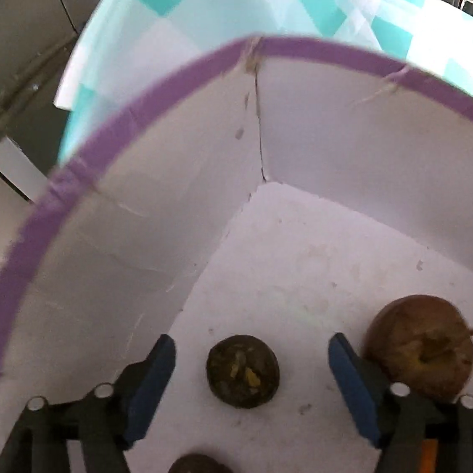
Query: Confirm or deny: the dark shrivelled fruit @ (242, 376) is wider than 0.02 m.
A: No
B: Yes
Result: B
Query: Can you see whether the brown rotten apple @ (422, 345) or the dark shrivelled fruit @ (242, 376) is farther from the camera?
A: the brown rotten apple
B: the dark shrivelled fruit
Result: B
